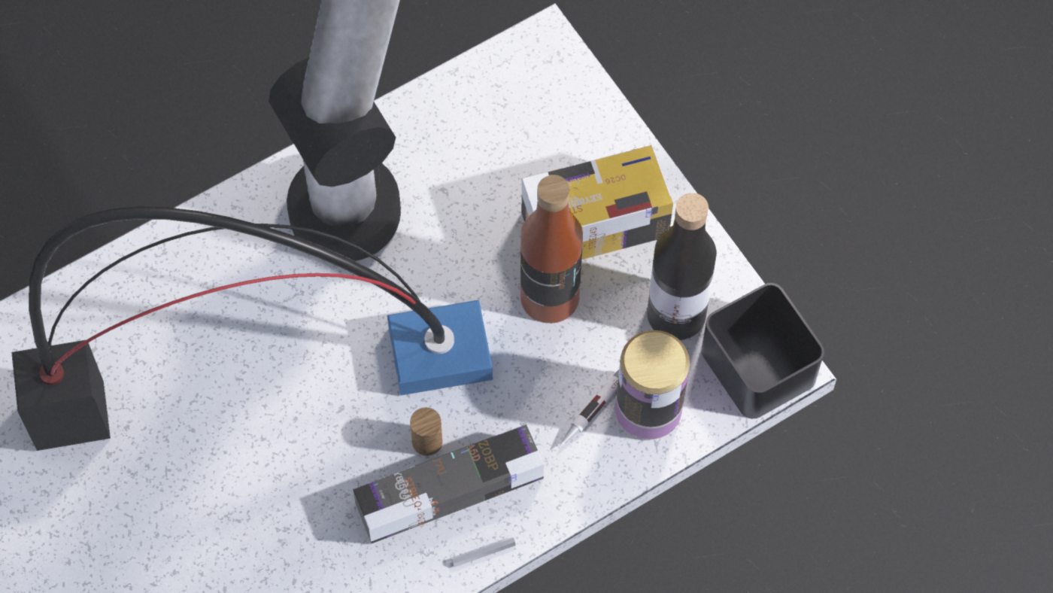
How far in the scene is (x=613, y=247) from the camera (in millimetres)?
2410

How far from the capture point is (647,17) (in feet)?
11.04

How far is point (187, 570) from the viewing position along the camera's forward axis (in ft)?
7.45

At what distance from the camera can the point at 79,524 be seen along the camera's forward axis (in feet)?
7.51

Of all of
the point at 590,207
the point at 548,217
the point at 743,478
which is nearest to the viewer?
the point at 548,217

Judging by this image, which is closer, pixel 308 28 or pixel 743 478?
pixel 743 478

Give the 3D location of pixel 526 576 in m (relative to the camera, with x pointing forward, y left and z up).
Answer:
(3.005, 0.000, -0.356)

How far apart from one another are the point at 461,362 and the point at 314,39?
36.9cm

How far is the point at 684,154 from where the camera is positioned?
326.9 centimetres

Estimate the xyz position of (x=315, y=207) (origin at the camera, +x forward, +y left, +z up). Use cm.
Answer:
(237.9, 21.2, 9.0)

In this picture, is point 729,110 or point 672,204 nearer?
point 672,204

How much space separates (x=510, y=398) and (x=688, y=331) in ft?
0.62

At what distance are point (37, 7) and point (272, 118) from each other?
388 millimetres

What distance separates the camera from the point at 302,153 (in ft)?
7.34

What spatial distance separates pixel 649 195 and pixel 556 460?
282mm

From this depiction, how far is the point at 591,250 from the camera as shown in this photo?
2.40m

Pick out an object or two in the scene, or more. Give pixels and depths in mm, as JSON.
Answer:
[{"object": "cylinder", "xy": [426, 431], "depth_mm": 2279}, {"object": "marker", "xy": [592, 409], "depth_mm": 2332}]

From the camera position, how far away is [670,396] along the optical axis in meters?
2.24
